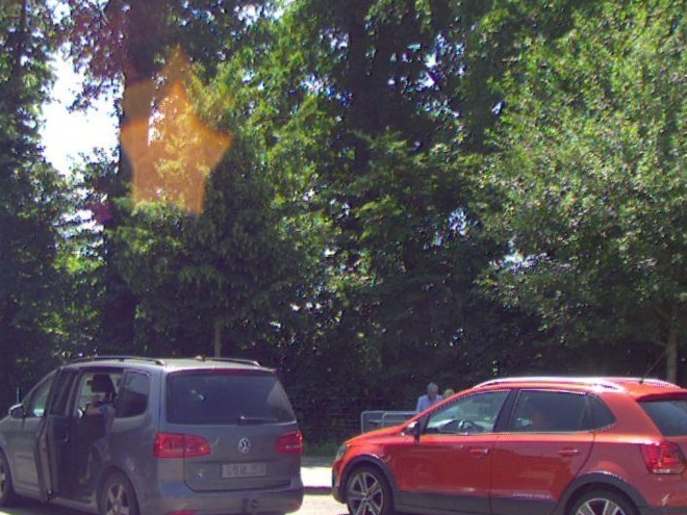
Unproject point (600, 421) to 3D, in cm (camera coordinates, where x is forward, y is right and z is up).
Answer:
(916, 206, -133)

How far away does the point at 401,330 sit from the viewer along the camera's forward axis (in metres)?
25.7

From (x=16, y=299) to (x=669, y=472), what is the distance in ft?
73.8

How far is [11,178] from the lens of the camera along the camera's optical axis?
2765 cm

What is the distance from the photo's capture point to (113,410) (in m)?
9.36

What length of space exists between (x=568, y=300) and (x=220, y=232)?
22.1 ft

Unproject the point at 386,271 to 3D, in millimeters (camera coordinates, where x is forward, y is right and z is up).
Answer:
(27334, 1021, -359)

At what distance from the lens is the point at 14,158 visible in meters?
25.4

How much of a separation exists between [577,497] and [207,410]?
3181 mm

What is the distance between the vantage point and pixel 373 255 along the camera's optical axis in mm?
28303

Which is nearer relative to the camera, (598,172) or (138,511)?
(138,511)

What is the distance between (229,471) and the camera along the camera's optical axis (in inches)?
346

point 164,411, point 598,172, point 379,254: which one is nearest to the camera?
point 164,411

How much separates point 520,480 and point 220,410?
2645 mm

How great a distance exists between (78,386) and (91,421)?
371 millimetres

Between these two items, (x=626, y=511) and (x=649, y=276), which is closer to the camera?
(x=626, y=511)

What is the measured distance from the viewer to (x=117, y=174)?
28865 mm

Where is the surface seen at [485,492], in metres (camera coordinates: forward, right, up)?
(9.61, 1.23, -2.02)

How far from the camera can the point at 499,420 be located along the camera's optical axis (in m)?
9.62

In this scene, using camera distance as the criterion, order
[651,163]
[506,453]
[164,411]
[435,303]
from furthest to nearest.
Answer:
[435,303], [651,163], [506,453], [164,411]

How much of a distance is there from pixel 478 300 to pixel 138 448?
664 inches

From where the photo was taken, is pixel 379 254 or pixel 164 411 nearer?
pixel 164 411

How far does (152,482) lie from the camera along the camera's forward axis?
8.53 meters
